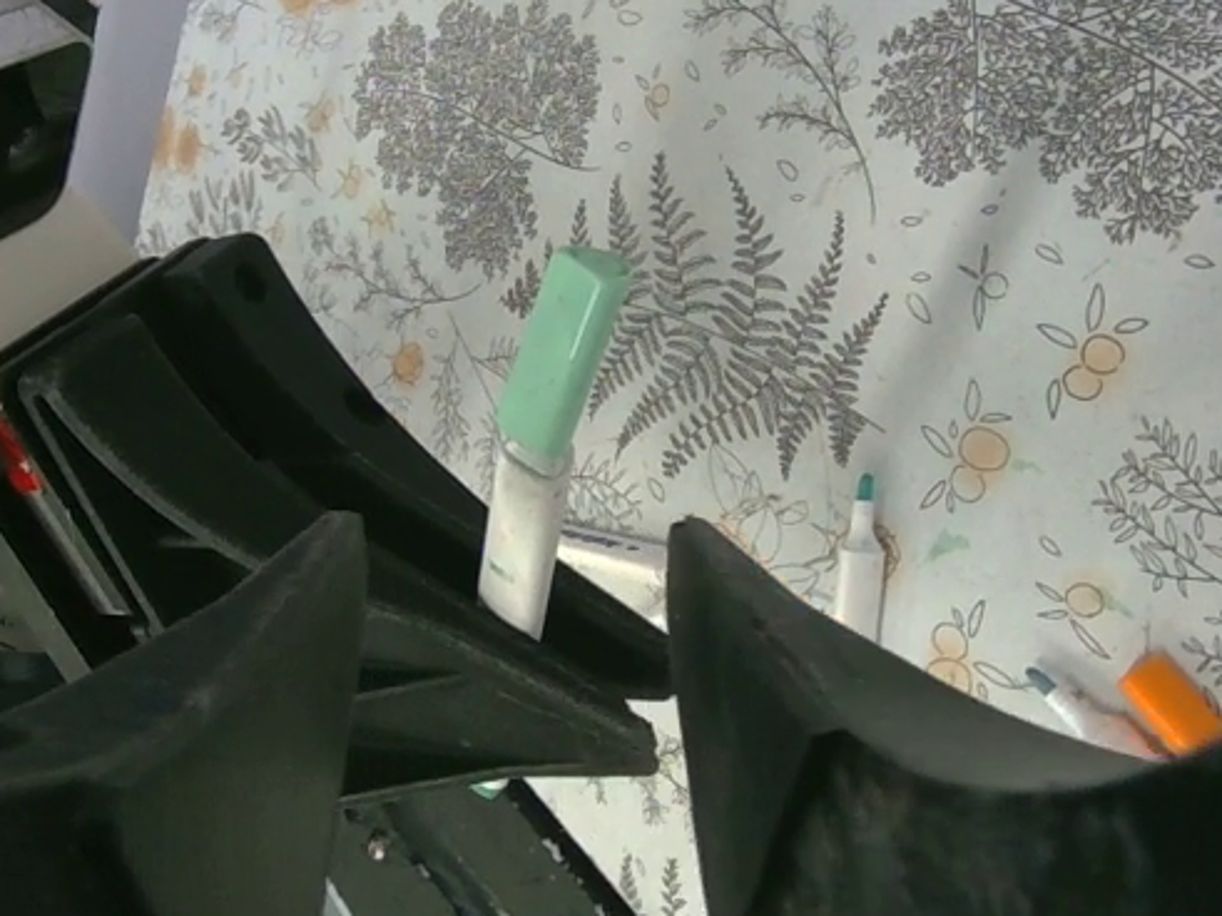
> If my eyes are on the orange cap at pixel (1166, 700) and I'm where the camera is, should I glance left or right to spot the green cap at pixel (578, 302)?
Left
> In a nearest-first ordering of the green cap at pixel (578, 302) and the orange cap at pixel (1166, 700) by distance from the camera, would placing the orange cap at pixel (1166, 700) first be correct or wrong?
Wrong
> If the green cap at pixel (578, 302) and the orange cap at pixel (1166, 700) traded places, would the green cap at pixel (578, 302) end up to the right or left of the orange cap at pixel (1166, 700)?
Right
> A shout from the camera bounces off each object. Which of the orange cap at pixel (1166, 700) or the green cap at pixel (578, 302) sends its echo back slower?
The orange cap
